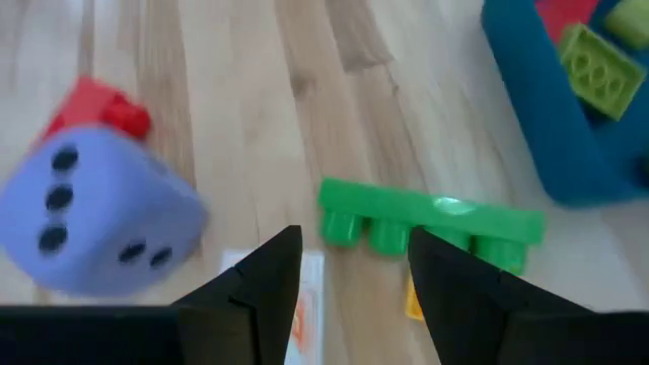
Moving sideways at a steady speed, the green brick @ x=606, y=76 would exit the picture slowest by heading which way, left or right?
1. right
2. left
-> 2
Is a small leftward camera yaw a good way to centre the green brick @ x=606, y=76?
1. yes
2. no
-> 2
